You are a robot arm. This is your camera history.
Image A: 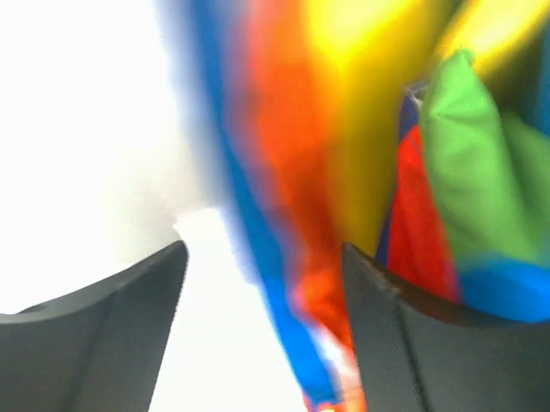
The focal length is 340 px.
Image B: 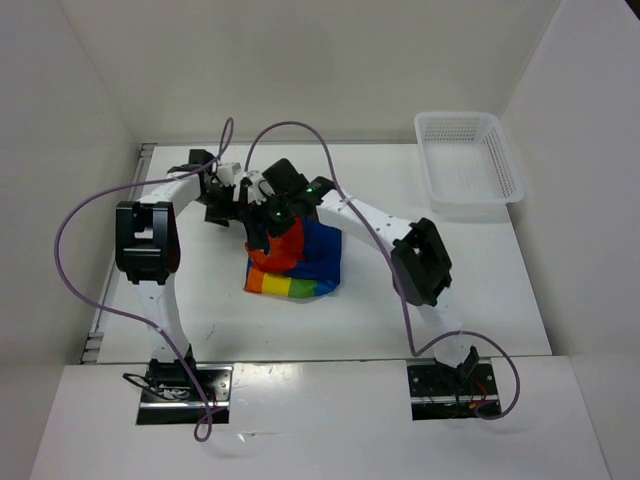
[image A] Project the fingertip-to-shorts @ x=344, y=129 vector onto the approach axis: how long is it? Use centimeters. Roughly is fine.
4 centimeters

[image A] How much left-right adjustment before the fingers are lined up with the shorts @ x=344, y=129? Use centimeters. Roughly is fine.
Right by 4 centimeters

